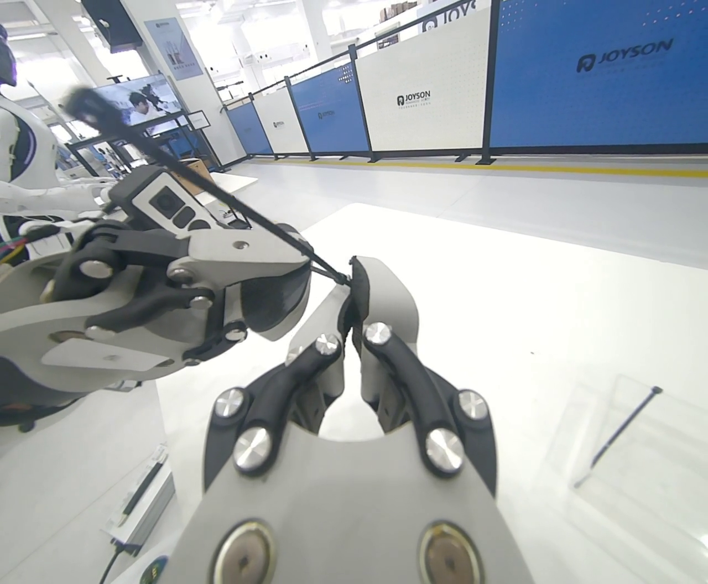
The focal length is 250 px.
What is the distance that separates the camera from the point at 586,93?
150.1cm

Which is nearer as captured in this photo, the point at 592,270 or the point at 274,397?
the point at 274,397

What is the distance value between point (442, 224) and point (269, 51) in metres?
5.490

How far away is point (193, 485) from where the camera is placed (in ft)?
0.857

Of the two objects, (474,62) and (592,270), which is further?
(474,62)

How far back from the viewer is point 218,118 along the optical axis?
393.9 cm

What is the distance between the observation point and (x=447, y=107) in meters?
2.050

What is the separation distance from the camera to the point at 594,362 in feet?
0.842

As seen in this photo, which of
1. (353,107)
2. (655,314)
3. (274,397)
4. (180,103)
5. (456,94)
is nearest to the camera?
(274,397)

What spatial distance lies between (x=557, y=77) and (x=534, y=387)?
209.8cm

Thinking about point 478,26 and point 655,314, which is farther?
point 478,26

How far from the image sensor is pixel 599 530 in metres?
0.174

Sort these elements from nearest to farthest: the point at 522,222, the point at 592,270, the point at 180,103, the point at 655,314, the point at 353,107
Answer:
1. the point at 655,314
2. the point at 592,270
3. the point at 522,222
4. the point at 353,107
5. the point at 180,103

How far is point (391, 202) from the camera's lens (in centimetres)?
202.3

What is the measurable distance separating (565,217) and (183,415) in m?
1.785

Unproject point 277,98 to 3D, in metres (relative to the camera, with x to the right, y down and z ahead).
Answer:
(-1.257, -2.345, 3.301)

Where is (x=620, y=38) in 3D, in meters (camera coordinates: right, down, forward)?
(1.308, -1.236, 1.284)

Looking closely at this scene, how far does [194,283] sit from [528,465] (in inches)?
11.11

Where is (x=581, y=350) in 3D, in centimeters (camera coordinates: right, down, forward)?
(22.8, 8.4, 26.8)

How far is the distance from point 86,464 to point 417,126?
3057 millimetres

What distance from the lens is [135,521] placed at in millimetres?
791

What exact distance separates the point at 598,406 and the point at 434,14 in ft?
8.228

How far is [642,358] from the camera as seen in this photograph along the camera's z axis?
247mm
